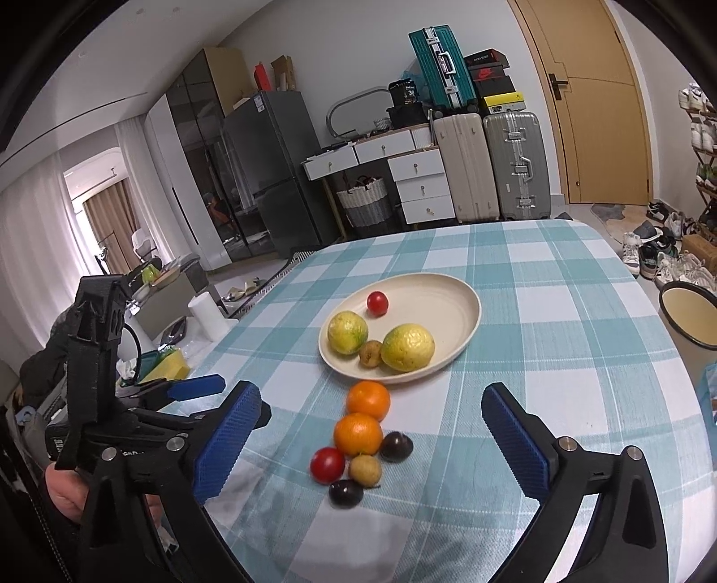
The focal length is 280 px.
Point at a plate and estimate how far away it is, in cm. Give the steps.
Location: (439, 302)
Edge pixels: (320, 354), (480, 304)
Size in the image = sqrt((480 - 320)^2 + (354 - 304)^2) = 168 px
Actual size: about 20.8 cm
Distance from the camera = focal length * actual size / size in the image = 280 * 20.8 / 168 = 34.7 cm
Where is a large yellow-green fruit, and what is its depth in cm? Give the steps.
Location: (409, 345)
Edge pixels: (397, 370), (419, 325)
Size in the image = sqrt((419 - 397)^2 + (370 - 325)^2) = 50 px
Actual size: about 5.1 cm
Distance from the camera = focal length * actual size / size in the image = 280 * 5.1 / 50 = 28.6 cm
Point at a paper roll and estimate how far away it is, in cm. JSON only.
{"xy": [202, 306], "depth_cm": 71.0}
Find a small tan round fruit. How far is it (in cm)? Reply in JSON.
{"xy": [364, 468], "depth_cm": 19.6}
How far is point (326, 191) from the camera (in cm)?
223.4
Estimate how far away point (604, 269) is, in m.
0.32
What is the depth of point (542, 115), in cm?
144.3
